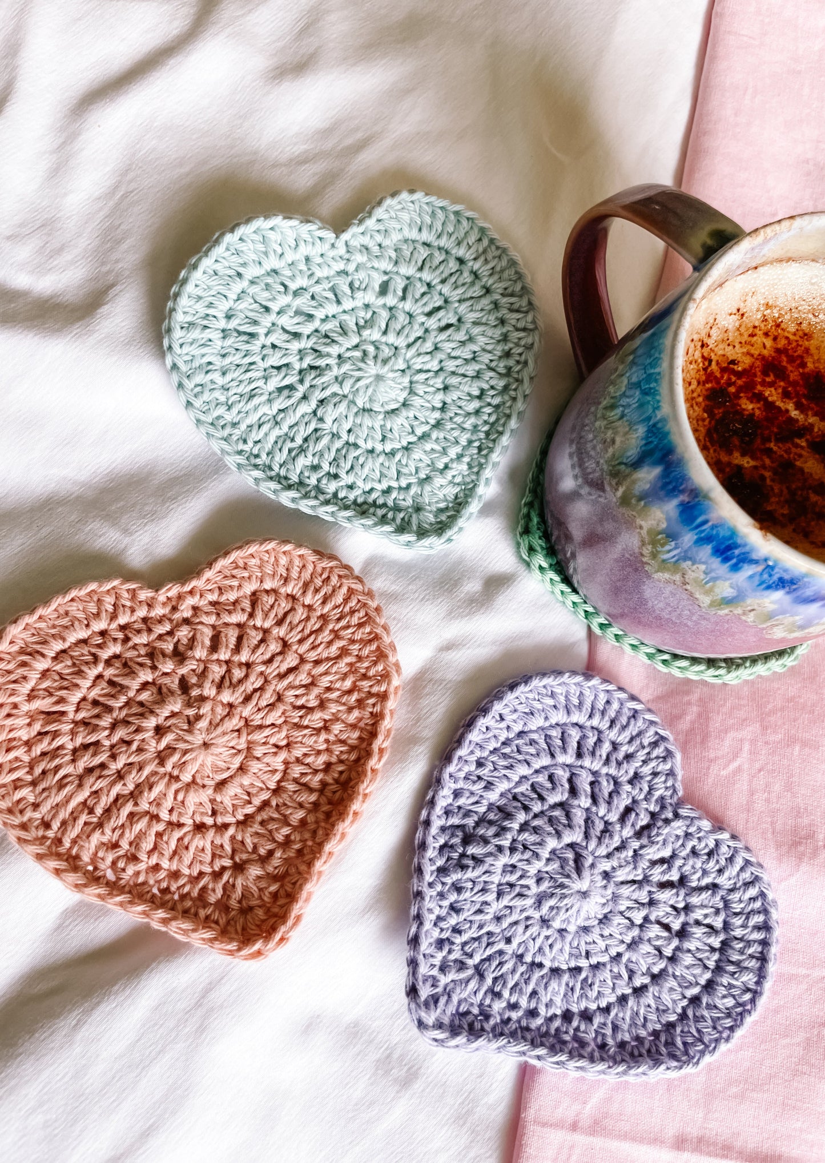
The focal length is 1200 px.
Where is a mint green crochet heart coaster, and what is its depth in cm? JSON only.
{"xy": [359, 362], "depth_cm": 33.3}
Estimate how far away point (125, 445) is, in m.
0.335
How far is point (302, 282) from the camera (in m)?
0.332
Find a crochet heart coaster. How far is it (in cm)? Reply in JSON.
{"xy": [582, 892], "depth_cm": 33.4}
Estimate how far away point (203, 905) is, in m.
0.317
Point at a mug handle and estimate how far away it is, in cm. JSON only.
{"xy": [592, 248], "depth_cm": 31.2}
